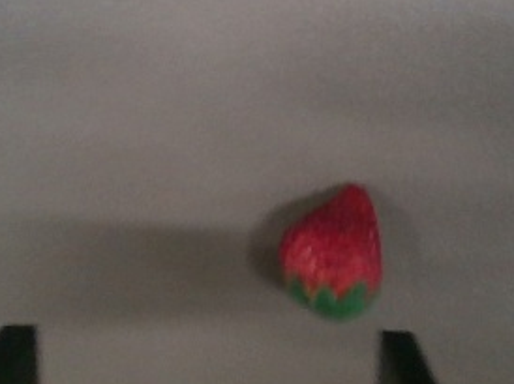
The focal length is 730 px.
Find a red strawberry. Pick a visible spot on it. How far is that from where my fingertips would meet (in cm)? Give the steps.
Where the fingertips would meet: pixel (207, 383), depth ≈ 16.4 cm
Red strawberry: pixel (332, 246), depth ≈ 20.7 cm
Ahead = object depth - fingertip depth = 20.7 - 16.4 = 4.3 cm
Right of the fingertips ≈ 3.3 cm
Down from the fingertips ≈ -2.3 cm
Straight-line distance = √(ahead² + right² + down²) = √(4.3² + 3.3² + (-2.3)²) = 5.9 cm
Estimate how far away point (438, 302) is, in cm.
23.2
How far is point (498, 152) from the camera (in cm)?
22.2
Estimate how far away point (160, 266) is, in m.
0.226
